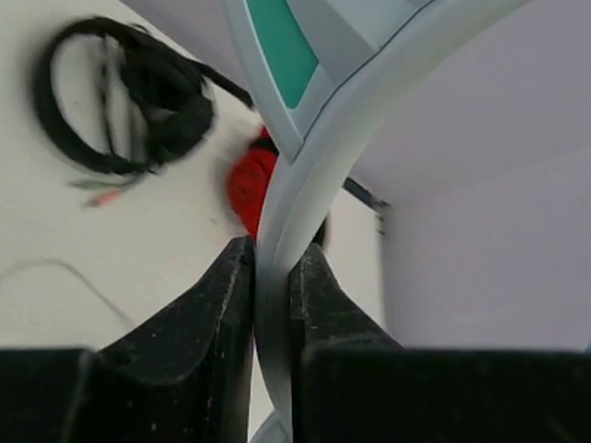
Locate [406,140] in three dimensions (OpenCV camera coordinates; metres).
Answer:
(0.177, -0.130, 0.920)

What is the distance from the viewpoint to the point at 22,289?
487mm

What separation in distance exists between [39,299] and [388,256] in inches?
27.05

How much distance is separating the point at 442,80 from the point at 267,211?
730mm

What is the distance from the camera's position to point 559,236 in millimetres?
894

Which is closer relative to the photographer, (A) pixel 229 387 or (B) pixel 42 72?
(A) pixel 229 387

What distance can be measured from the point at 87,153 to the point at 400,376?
0.555 m

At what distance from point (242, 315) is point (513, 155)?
938 mm

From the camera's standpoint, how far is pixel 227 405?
0.244 feet

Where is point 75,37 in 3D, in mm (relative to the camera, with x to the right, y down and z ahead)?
(-229, -192, 592)

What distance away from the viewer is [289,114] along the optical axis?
4.43 inches

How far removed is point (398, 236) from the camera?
1081 mm

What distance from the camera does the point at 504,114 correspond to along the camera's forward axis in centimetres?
85.4

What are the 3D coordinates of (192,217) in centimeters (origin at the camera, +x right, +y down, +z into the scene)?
(-11.9, -0.6, 66.9)

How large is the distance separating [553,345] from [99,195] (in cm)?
66.1

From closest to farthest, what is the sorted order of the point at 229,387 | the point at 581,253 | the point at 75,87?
1. the point at 229,387
2. the point at 75,87
3. the point at 581,253

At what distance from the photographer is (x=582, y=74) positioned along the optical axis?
0.773 m

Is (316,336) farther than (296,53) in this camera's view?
No

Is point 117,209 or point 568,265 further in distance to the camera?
point 568,265

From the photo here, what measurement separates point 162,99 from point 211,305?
549 millimetres

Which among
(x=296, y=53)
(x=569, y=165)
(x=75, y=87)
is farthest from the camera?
(x=569, y=165)

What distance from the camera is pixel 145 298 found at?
58.4cm

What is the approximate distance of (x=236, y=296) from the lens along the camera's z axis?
107 millimetres
